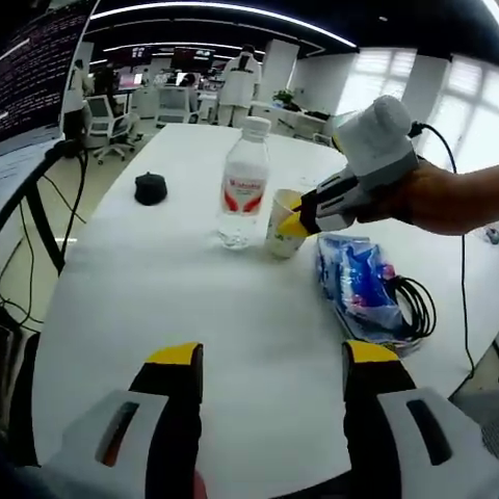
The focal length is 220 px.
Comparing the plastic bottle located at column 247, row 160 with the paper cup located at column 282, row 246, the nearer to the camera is the plastic bottle.
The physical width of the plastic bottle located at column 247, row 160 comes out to 5.1 cm.
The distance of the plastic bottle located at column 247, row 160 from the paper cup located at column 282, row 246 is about 13.0 cm.
